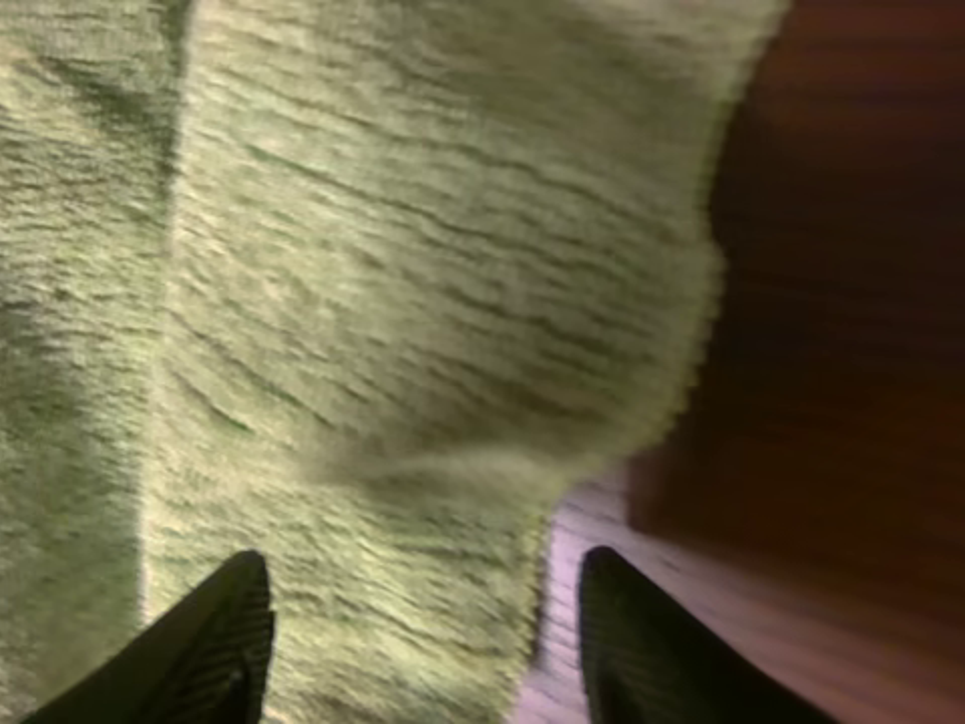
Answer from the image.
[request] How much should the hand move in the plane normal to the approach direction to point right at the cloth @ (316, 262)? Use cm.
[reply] left 1.3 cm, then up 4.7 cm
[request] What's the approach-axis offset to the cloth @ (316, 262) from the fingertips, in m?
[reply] 0.010 m
